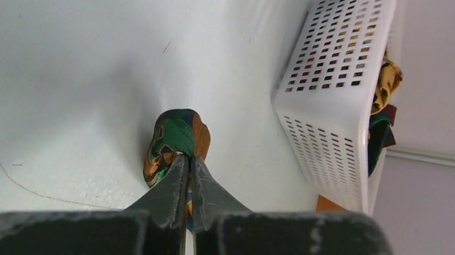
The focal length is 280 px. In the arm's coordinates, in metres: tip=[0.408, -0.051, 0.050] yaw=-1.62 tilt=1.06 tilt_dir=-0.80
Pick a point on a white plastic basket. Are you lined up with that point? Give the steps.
White plastic basket: at (326, 90)
Going straight down, the gripper lands at: (136, 147)
Offset right in the image ≈ 0.188 m
Offset up in the image ≈ 0.031 m
Image right, in the arm's axes = (cos(yaw), sin(yaw)) = (cos(-1.62), sin(-1.62)) = (-0.049, -0.999)
Image up, in the arm's axes = (-sin(yaw), cos(yaw)) = (0.999, -0.049)
Move = offset right · image right + offset up · image up = 0.188 · (-0.049, -0.999) + 0.031 · (0.999, -0.049) = (0.022, -0.189) m
Target = tip + move = (0.408, -0.051) + (0.022, -0.189) = (0.430, -0.240) m
Length of the move = √(0.022² + (-0.189)²) = 0.190 m
Lined up (within 0.02 m)? 0.190 ≥ 0.02, so no
